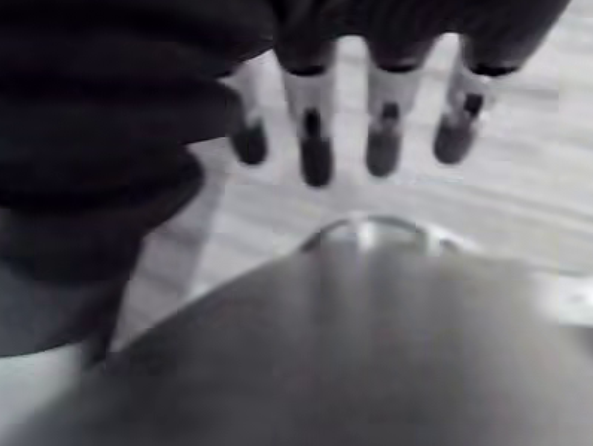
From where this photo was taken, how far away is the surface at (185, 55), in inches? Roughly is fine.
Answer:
3
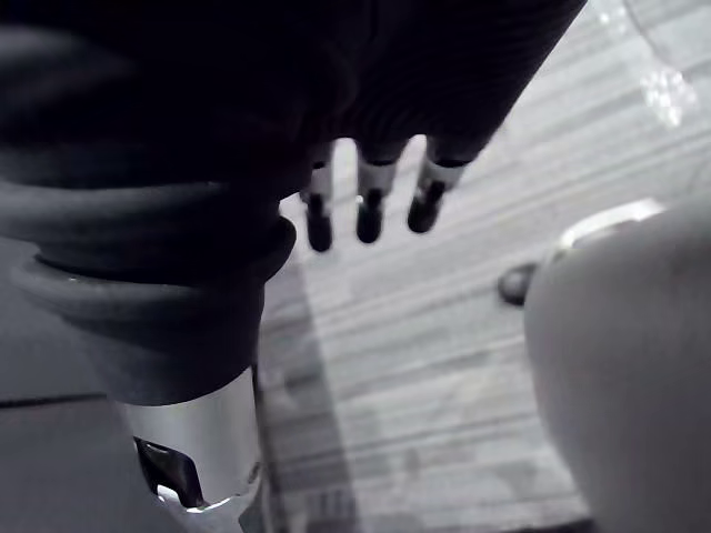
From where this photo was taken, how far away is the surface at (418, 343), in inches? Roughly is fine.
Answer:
24
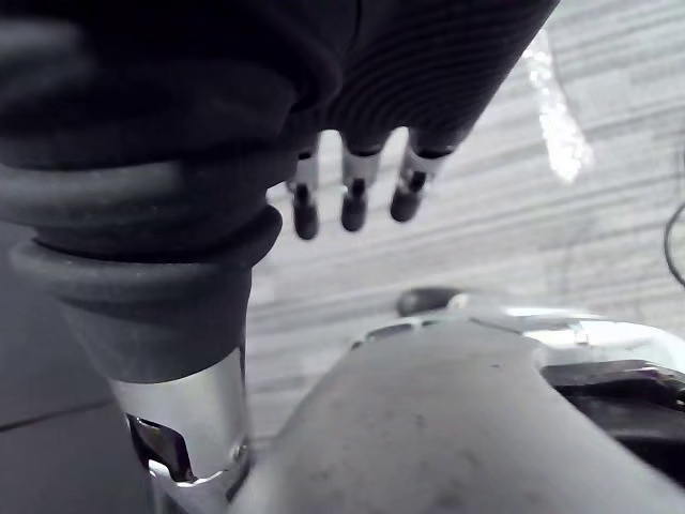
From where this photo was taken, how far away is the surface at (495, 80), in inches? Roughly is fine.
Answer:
3
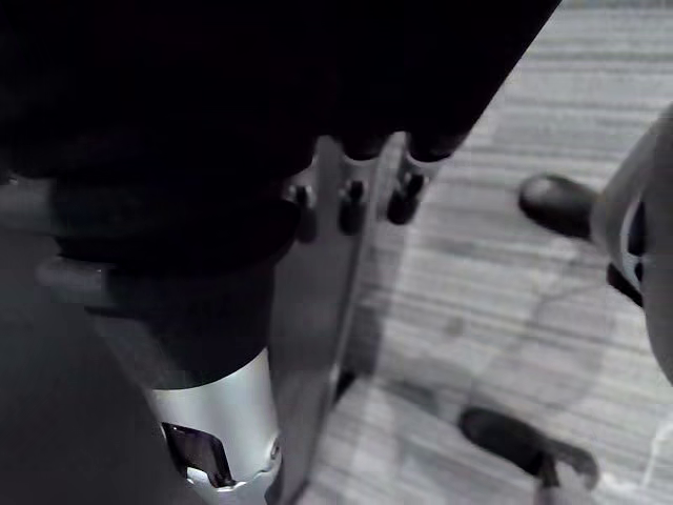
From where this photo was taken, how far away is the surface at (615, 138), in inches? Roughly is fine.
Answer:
18
